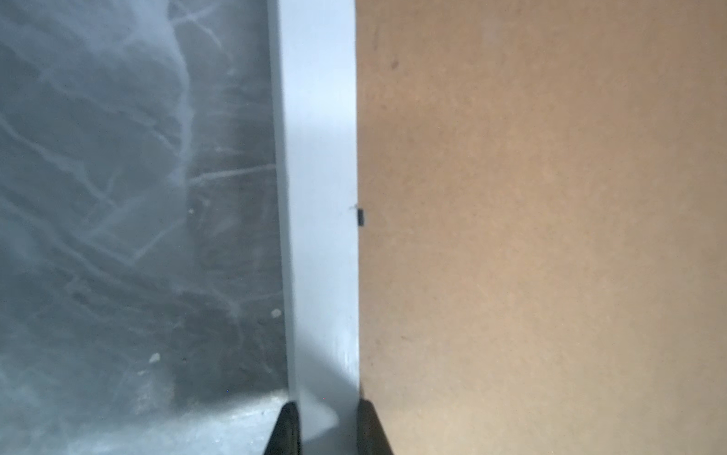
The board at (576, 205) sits 11 centimetres from the camera.
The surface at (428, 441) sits 11 centimetres from the camera.
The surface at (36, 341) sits 8 centimetres from the camera.
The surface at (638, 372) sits 13 centimetres from the camera.
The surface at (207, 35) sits 8 centimetres from the camera.
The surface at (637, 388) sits 13 centimetres from the camera.
